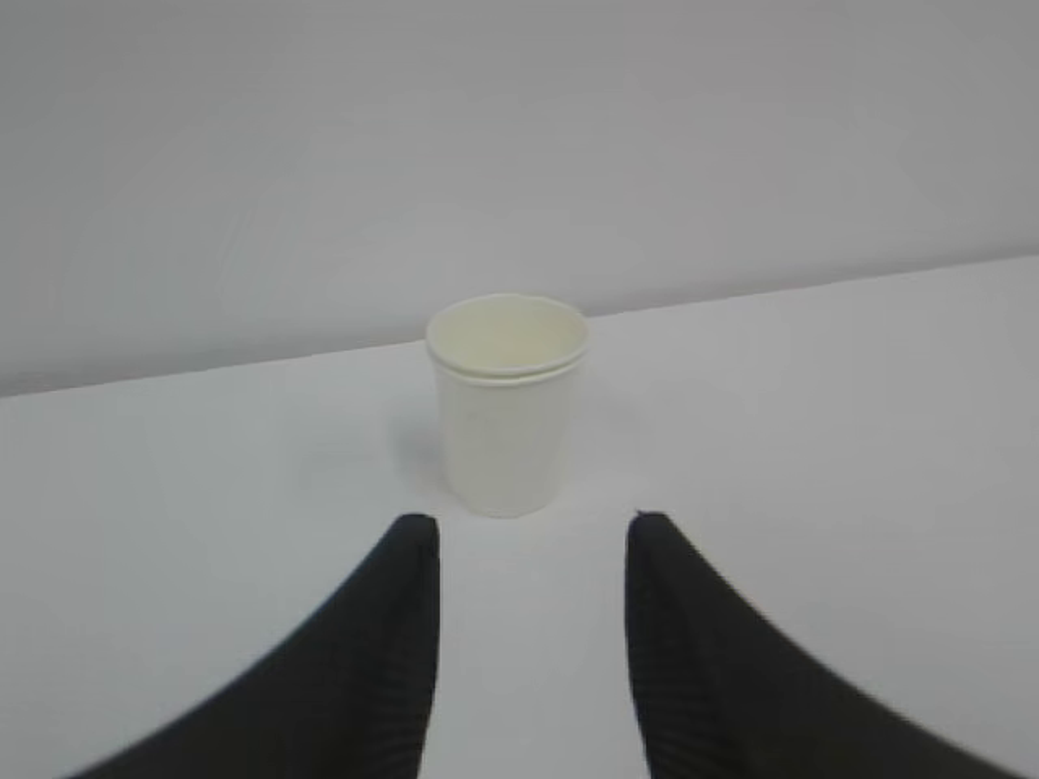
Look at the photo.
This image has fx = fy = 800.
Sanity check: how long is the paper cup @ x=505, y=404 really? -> 0.106 m
